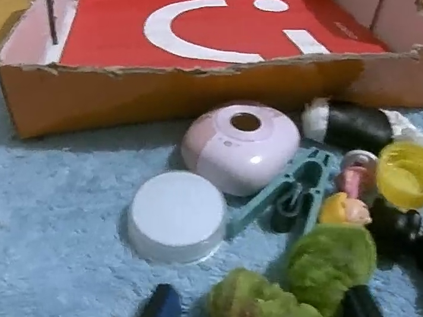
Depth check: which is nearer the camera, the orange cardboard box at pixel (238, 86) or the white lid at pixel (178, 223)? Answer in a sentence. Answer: Of the two, the orange cardboard box at pixel (238, 86) and the white lid at pixel (178, 223), the one nearest the camera is the white lid.
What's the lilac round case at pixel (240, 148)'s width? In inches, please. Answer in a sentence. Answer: In reality, the lilac round case at pixel (240, 148) is 1.7 in wide.
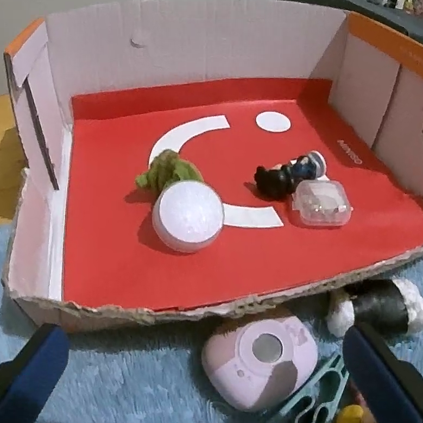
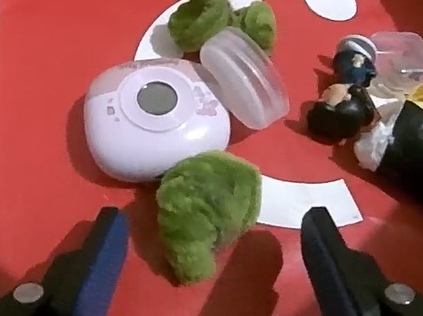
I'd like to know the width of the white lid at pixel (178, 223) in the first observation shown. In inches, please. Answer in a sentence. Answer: The white lid at pixel (178, 223) in the first observation shown is approximately 1.5 in in width.
